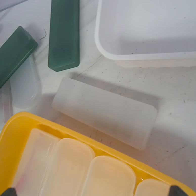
From the image, the width of the loose frosted case @ (x=104, y=111) is estimated at 65 millimetres.
The distance from the white box @ (x=191, y=17) to the loose frosted case @ (x=104, y=111) is 212 millimetres.
